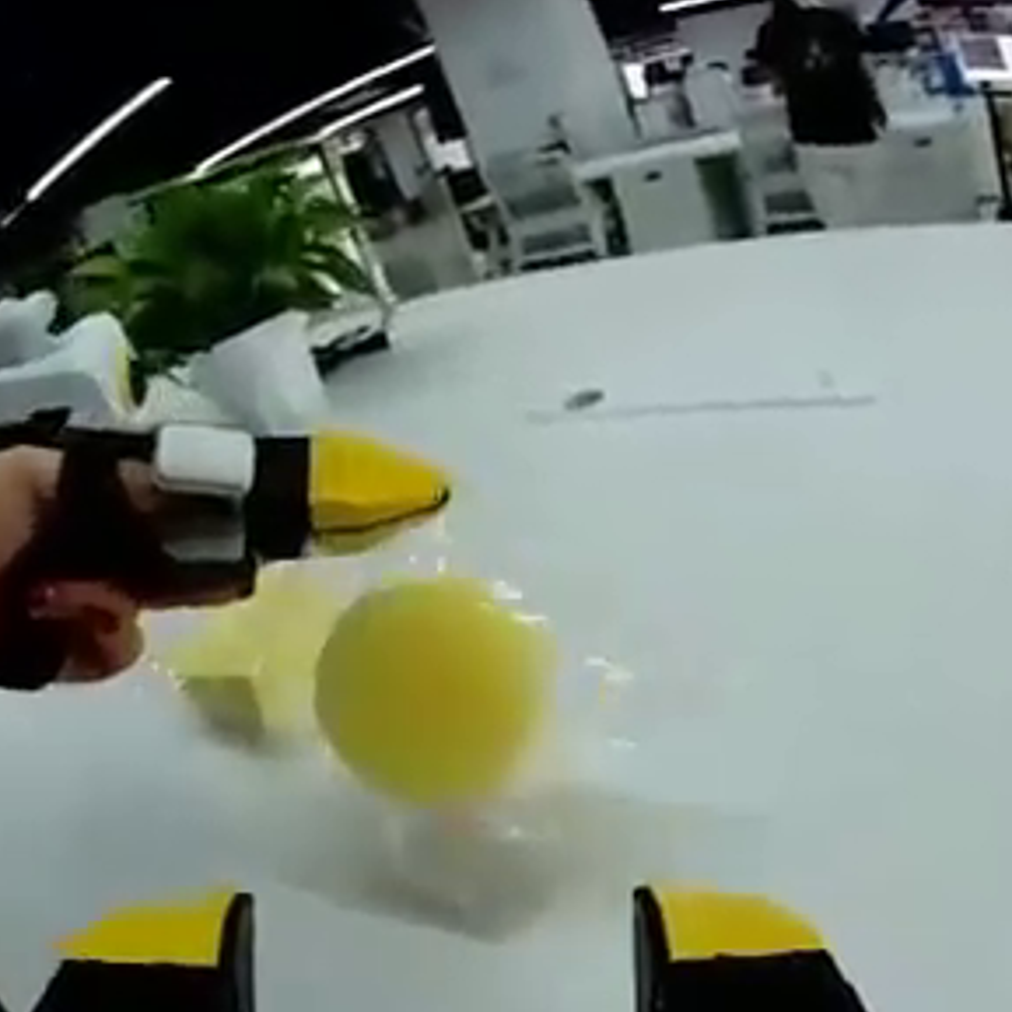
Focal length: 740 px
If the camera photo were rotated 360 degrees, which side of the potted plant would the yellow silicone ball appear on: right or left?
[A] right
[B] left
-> [A] right
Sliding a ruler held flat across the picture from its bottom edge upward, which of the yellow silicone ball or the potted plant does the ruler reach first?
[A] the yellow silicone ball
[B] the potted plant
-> [A] the yellow silicone ball
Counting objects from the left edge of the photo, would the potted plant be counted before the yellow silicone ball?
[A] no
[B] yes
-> [B] yes
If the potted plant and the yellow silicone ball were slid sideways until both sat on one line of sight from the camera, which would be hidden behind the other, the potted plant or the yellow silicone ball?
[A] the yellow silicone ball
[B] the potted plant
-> [B] the potted plant
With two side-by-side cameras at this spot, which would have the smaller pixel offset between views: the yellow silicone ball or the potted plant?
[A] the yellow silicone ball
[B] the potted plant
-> [B] the potted plant
